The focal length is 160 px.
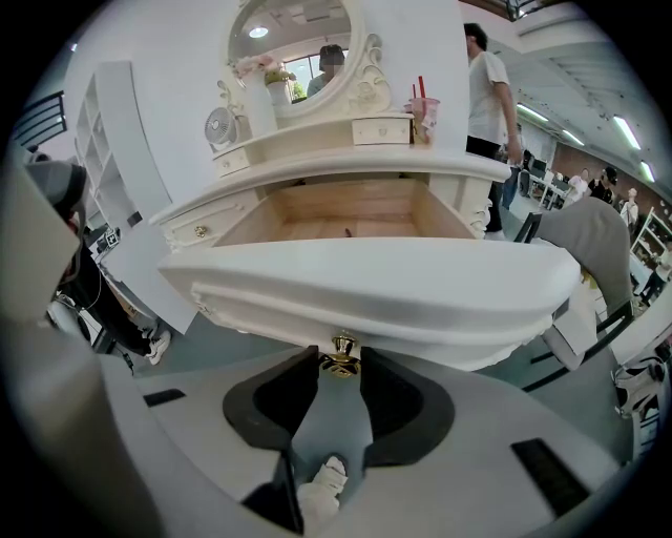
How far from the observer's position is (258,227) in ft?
0.904

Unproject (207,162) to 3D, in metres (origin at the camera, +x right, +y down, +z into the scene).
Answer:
(-0.663, -0.545, 0.574)

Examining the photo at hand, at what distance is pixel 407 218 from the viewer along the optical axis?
316 millimetres

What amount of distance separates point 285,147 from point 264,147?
3.63 inches

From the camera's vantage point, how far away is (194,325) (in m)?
0.924

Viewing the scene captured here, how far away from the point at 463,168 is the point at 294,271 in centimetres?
29.1

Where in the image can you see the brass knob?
(338, 354)

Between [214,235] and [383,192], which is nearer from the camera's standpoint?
[383,192]

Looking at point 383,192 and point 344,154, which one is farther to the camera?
point 383,192

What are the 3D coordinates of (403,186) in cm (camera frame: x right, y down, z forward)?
(13.4, -17.0, 28.9)

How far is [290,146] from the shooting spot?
499 millimetres

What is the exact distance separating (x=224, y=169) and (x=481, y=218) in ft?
2.737

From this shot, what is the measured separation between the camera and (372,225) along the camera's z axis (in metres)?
0.312

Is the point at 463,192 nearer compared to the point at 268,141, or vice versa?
the point at 463,192

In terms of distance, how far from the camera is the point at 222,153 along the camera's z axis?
1.451ft

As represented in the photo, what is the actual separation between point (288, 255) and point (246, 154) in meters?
0.623

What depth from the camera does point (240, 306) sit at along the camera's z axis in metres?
0.126

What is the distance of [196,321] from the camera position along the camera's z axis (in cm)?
95.0
